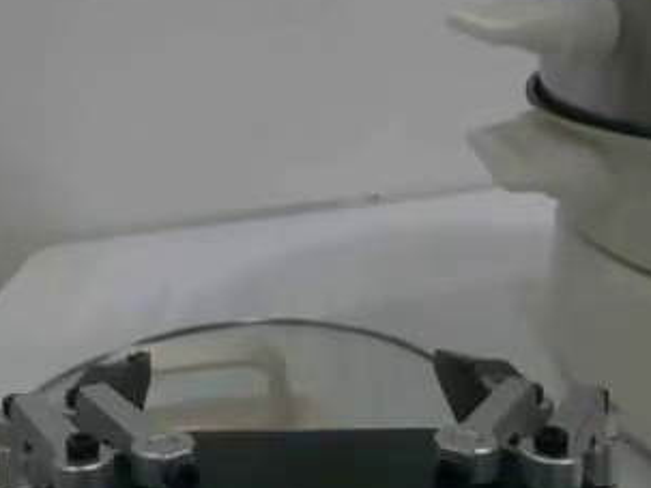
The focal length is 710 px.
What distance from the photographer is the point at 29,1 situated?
0.612 m

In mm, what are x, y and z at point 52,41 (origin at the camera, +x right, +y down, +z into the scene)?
(-253, -187, 626)

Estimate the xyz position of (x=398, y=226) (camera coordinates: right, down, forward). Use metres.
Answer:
(0.061, -0.015, 0.618)

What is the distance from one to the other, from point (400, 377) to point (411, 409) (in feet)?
0.097

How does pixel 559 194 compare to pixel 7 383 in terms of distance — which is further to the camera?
pixel 7 383

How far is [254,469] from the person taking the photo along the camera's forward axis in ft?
0.524

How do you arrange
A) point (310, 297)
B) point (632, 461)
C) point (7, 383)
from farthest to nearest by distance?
point (310, 297)
point (7, 383)
point (632, 461)

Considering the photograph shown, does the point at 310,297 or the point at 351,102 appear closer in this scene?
the point at 310,297

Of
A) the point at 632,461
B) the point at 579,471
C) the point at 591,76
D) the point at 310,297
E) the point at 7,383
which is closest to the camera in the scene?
the point at 579,471

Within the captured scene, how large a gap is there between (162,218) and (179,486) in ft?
1.846

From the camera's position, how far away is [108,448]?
158 mm

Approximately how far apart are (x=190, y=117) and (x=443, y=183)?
24.7cm

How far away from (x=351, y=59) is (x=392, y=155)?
0.098 metres

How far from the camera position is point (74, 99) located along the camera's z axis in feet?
2.123

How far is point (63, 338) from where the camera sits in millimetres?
508

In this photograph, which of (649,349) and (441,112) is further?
(441,112)

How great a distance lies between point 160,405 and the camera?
0.401 m

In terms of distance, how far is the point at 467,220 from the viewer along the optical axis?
61.3cm

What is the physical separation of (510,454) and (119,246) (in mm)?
557

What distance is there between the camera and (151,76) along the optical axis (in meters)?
0.640

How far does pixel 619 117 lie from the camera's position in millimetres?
277

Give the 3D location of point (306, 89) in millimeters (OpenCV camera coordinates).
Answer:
(-19, -142, 648)

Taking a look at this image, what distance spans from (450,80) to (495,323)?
27.8 centimetres
